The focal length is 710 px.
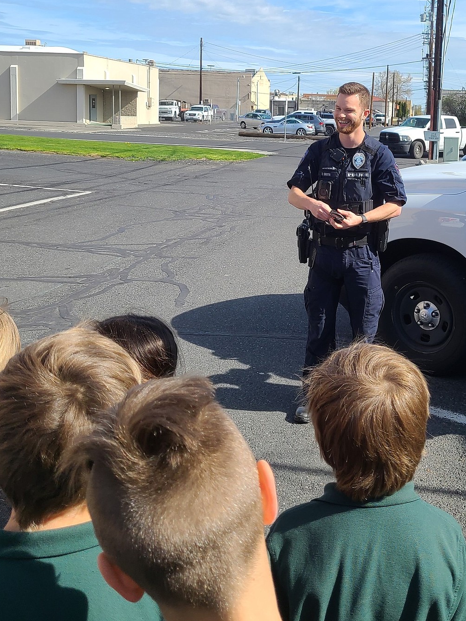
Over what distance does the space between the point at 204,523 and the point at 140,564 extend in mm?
120

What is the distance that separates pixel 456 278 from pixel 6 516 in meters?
3.81

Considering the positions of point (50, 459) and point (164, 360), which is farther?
point (164, 360)

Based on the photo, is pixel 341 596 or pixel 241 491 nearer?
pixel 241 491

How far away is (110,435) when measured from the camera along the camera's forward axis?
115cm

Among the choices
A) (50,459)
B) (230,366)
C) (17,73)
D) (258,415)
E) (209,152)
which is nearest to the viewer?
(50,459)

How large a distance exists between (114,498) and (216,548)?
0.59 feet

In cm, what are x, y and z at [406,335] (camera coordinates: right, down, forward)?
(134, 19, 542)

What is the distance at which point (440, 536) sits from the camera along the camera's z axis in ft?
5.57

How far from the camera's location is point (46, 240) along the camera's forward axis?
10256 mm

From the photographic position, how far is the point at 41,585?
4.87 feet

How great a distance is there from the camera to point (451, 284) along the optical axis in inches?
201

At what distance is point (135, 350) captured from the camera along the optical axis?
2407 mm

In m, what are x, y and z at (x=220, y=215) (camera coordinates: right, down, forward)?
(-0.24, -1.77, 13.18)

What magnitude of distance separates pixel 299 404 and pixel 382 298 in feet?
2.99

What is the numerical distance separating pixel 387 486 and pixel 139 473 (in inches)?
33.7

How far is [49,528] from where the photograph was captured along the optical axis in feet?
5.21

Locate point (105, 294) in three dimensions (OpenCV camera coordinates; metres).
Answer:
(-1.34, -0.17, 7.46)

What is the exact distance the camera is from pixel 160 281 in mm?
8108

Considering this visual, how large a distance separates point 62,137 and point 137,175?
680 inches

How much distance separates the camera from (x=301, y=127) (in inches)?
2199

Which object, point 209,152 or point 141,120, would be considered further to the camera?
point 141,120

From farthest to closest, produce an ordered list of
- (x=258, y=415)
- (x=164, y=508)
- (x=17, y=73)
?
(x=17, y=73) → (x=258, y=415) → (x=164, y=508)
